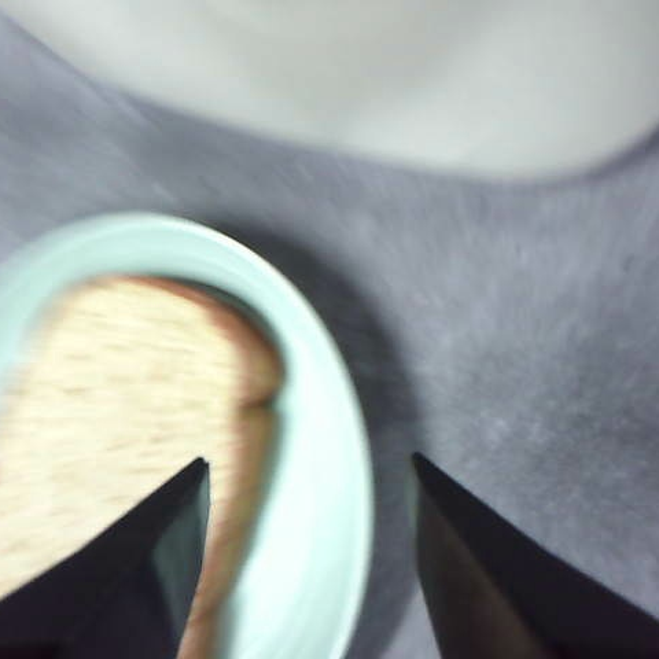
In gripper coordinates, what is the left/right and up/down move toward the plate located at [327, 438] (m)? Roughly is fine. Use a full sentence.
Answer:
Aligning the claw with the plate located at [327, 438] in the gripper frame takes 0.01 m to the right and 0.04 m down.
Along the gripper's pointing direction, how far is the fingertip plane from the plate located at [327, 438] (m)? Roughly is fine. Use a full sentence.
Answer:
The approach-axis offset between the TCP and the plate located at [327, 438] is 0.07 m.
